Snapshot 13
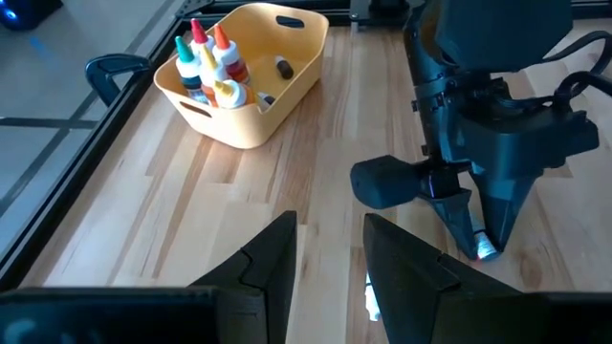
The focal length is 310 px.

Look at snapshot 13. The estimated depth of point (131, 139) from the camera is 0.413 meters.
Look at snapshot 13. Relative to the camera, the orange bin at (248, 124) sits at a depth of 0.338 meters.
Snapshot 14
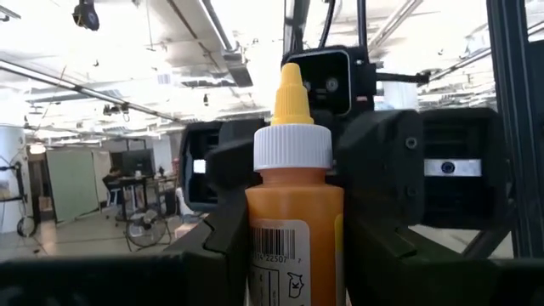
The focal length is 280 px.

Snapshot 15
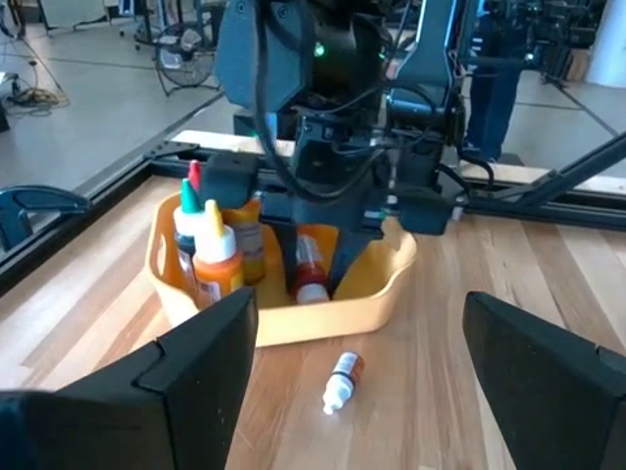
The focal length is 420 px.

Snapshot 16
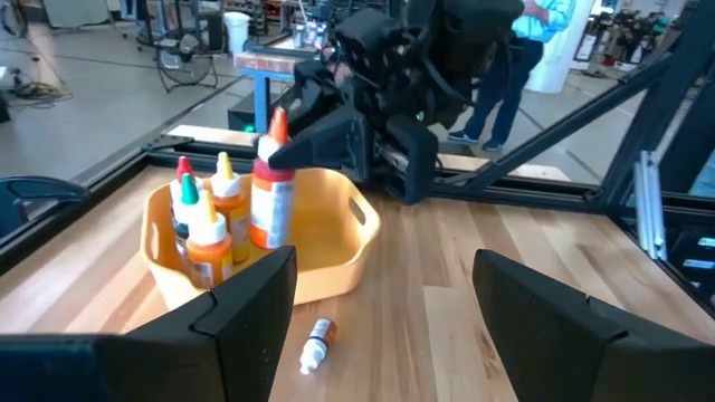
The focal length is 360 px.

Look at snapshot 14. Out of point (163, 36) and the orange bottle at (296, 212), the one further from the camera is point (163, 36).
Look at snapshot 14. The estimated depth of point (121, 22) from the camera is 3.454 meters.
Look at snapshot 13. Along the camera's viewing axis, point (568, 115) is 0.179 meters out.
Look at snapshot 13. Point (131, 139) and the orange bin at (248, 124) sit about 0.187 meters from each other.
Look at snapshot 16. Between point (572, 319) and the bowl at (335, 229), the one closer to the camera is point (572, 319).
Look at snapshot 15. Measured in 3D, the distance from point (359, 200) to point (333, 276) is 0.098 meters.
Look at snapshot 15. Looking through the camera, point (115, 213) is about 0.509 meters away.
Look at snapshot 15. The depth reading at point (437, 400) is 0.300 meters.
